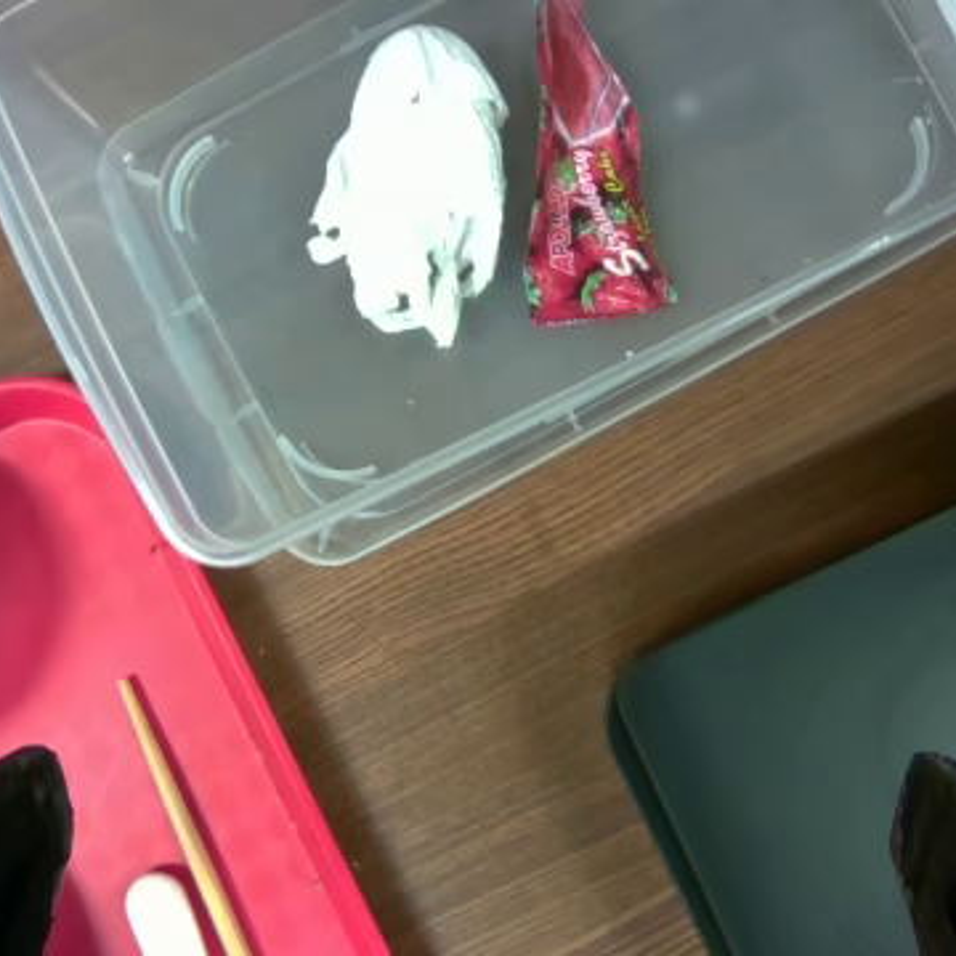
If the white tissue seen at (415,181) is nudged a bit to the right in the camera view, does the horizontal gap between it and the red snack wrapper seen at (590,266) shrink? Format: JSON
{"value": "yes"}

If the robot finishes with the white tissue seen at (415,181) and moves on to the red snack wrapper seen at (590,266), is its sideways motion in the image to the right or left? Format: JSON
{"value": "right"}

